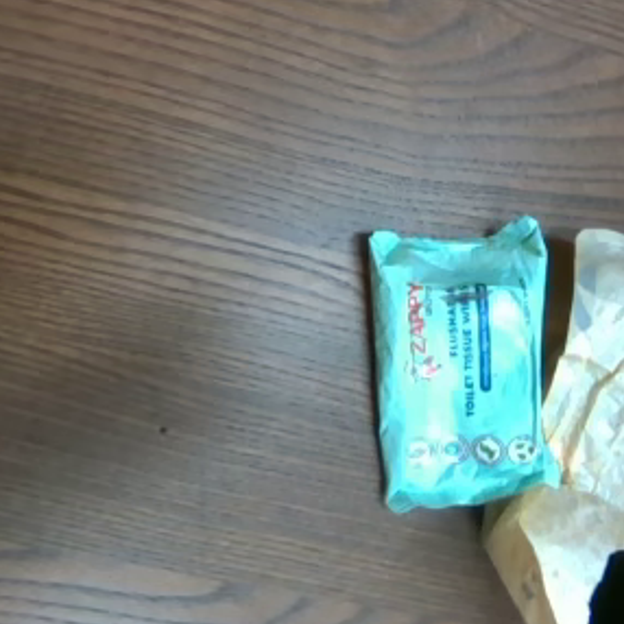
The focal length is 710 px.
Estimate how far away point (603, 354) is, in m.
0.302
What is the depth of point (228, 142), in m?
0.315
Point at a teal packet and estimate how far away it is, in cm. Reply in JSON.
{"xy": [459, 289], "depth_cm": 30.6}
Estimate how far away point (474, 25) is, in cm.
32.2
